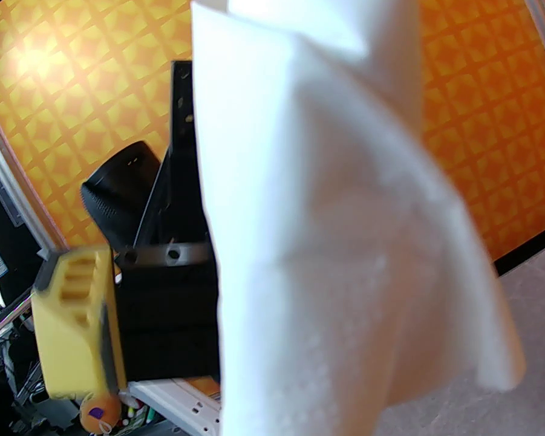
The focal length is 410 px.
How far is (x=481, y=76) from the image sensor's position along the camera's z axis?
2.038 ft

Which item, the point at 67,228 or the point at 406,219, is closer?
the point at 406,219

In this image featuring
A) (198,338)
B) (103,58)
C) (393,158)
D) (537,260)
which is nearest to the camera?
(393,158)

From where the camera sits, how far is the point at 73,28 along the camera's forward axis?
56.2 centimetres

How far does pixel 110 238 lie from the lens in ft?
0.825

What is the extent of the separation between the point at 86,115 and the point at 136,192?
0.464 meters

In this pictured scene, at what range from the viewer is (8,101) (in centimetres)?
58.3

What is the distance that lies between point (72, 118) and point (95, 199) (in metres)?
0.463

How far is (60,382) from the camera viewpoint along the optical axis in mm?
106

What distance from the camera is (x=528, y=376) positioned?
441mm

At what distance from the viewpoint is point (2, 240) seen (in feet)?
2.274

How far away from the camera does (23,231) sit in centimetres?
73.5

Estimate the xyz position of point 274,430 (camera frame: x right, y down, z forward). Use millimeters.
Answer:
(1, 28, 48)

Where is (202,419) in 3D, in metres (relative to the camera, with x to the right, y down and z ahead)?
(-0.080, 0.232, 0.422)

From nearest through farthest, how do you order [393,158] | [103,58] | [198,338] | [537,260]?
1. [393,158]
2. [198,338]
3. [103,58]
4. [537,260]

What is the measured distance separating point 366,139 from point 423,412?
0.568 metres

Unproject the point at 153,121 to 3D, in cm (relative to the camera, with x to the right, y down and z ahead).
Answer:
(-18.9, -15.8, 62.2)

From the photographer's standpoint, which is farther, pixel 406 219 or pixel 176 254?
pixel 176 254

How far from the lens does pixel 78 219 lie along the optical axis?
0.660m

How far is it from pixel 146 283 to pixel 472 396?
0.502 metres

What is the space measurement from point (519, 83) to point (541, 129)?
104mm

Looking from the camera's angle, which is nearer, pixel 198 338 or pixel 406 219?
pixel 406 219

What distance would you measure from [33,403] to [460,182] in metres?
2.759
